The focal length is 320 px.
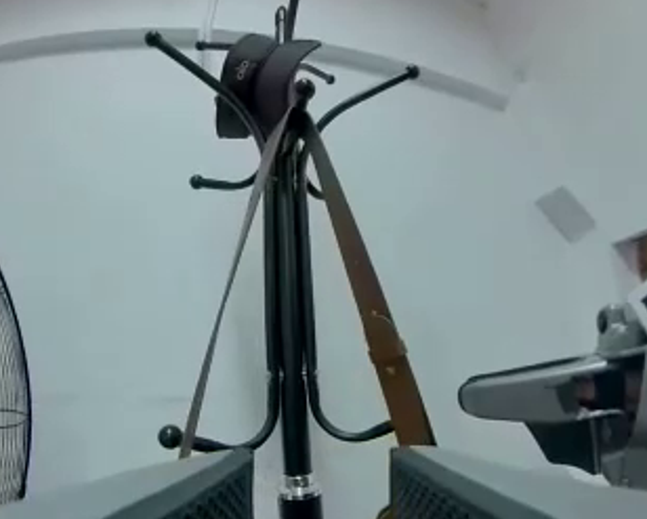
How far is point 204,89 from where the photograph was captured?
35.55 inches

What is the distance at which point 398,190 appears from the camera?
951mm

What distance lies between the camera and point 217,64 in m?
0.948

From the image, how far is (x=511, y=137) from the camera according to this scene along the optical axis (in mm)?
1248

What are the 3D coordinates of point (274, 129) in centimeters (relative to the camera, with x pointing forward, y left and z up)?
(38.0, 6.0, 16.1)

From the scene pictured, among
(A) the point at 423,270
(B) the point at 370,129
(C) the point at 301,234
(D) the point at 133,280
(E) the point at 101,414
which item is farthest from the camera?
(B) the point at 370,129

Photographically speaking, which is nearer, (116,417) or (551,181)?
(116,417)

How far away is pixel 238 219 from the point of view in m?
0.779

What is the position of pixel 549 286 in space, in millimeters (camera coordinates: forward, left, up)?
(1008, -821, -82)

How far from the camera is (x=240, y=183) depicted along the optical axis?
43.6cm

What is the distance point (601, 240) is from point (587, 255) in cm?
8.2

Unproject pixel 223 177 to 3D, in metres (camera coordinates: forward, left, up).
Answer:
(0.811, 0.260, 0.218)

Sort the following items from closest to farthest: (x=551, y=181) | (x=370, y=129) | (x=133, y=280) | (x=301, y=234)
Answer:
(x=301, y=234), (x=133, y=280), (x=370, y=129), (x=551, y=181)

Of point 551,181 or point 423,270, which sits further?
point 551,181

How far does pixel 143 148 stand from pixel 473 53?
4.824 feet

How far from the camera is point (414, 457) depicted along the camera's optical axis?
0.266 ft

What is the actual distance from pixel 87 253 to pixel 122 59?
2.266 ft

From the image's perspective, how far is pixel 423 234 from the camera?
0.919 m

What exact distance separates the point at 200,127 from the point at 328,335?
673 mm

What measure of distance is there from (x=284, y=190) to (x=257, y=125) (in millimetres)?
101

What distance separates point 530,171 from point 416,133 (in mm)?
566

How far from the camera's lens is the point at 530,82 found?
1330mm

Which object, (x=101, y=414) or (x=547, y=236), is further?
(x=547, y=236)
